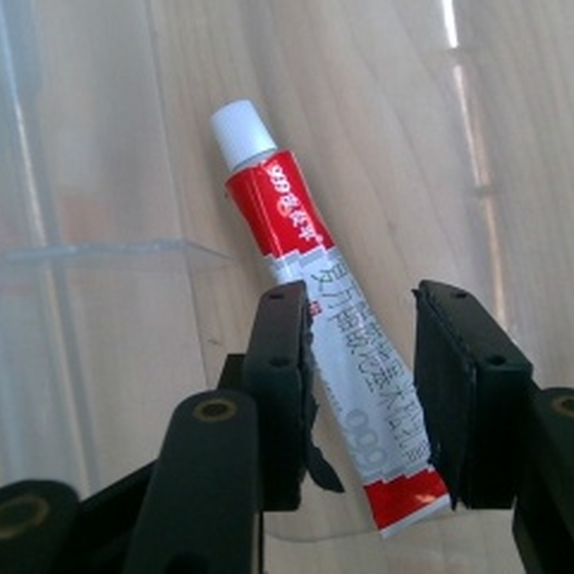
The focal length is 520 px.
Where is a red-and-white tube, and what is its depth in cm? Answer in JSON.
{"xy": [364, 369], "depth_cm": 14.6}
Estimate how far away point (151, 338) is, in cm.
16.2
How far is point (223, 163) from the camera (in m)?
0.161
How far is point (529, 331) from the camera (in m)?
0.167
